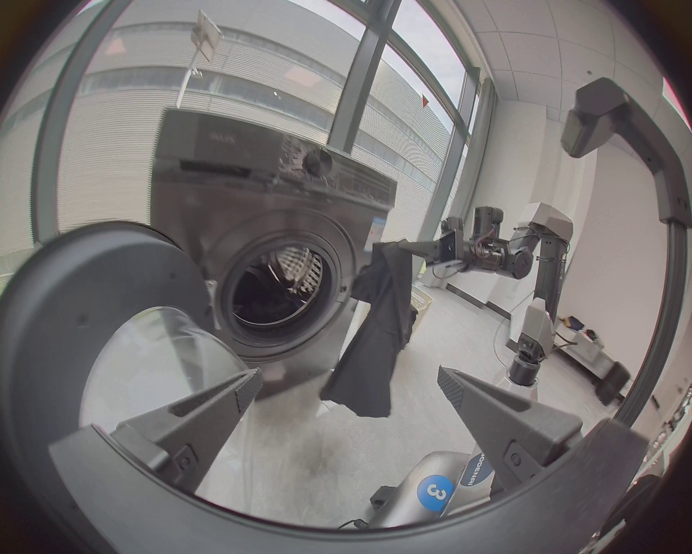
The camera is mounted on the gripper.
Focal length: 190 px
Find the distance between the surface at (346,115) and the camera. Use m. Depth: 0.84 m.
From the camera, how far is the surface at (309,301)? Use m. The surface at (309,301) sits about 0.62 m away.
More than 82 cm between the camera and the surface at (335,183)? No.
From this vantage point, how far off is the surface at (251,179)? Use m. Estimated at 0.28 m.
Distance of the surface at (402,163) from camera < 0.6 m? No.
